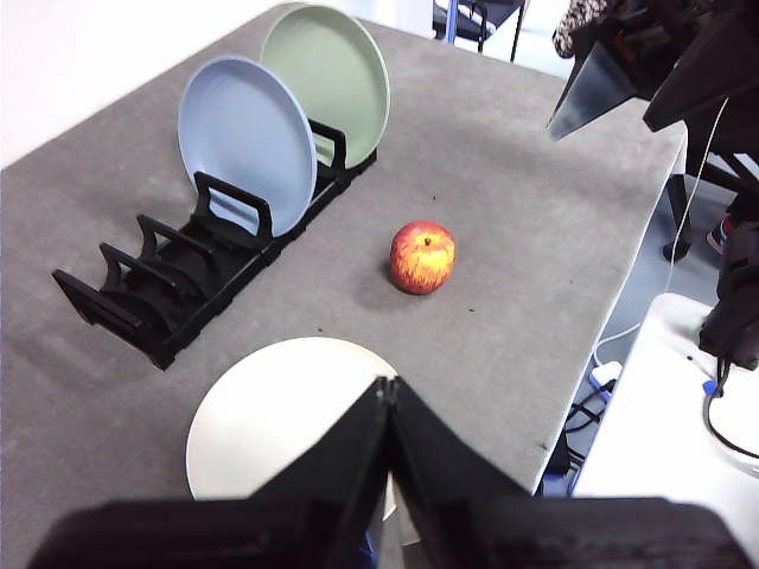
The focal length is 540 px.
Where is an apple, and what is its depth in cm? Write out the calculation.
Pixel: (422, 251)
Edge pixels: (422, 221), (422, 293)
Apparent size = 293 - 221 = 72 px
Real size ~ 7.9 cm
Distance = focal length * real size / apparent size = 540 * 7.9 / 72 = 59.2 cm
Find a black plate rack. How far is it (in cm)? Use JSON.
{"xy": [159, 296], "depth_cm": 56.9}
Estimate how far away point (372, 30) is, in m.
1.004
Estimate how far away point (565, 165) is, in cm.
75.7
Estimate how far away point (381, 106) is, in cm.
66.2
